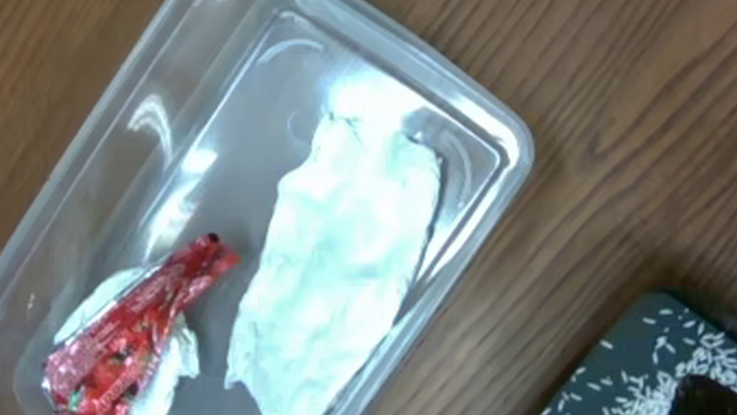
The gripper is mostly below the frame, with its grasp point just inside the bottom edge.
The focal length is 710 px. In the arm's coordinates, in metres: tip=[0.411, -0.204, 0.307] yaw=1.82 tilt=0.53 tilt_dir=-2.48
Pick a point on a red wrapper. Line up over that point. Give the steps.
Red wrapper: pixel (99, 370)
Going straight down, the gripper lands at: (451, 243)
Error right in the image: about -0.195 m
Error up in the image: about -0.074 m
Image right, in the arm's axes = (cos(yaw), sin(yaw)) = (cos(1.82), sin(1.82)) = (-0.247, 0.969)
Image up, in the arm's axes = (-sin(yaw), cos(yaw)) = (-0.969, -0.247)
Move = error right * image right + error up * image up = -0.195 * (-0.247, 0.969) + (-0.074) * (-0.969, -0.247) = (0.120, -0.171) m
Target = tip + move = (0.411, -0.204) + (0.120, -0.171) = (0.531, -0.375) m
Length of the move = sqrt(0.120^2 + (-0.171)^2) = 0.209 m
Lined up before the move (within 0.02 m)? 0.209 >= 0.02, so no
